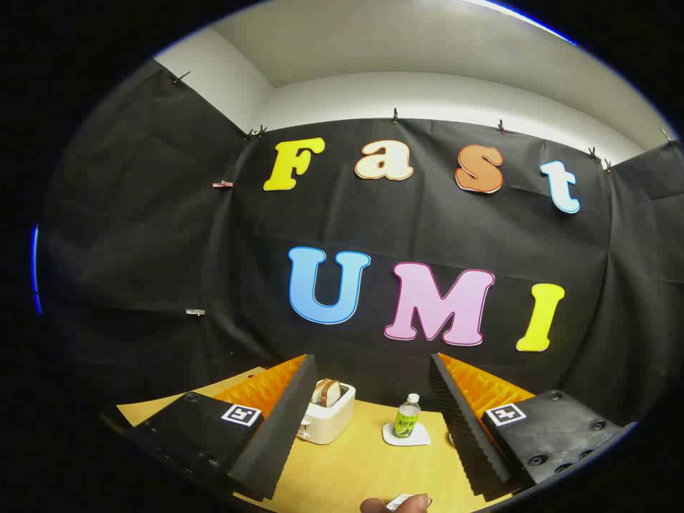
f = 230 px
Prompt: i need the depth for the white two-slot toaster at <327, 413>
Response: 0.420 meters

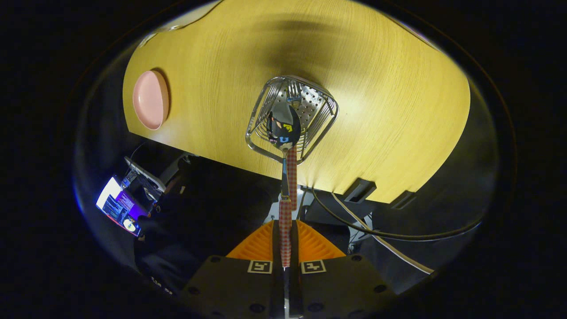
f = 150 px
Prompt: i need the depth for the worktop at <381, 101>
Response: 0.164 meters

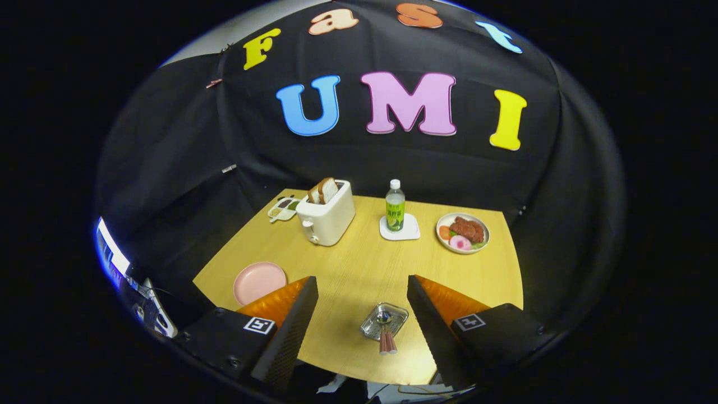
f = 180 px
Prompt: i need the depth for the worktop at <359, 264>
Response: 0.525 meters

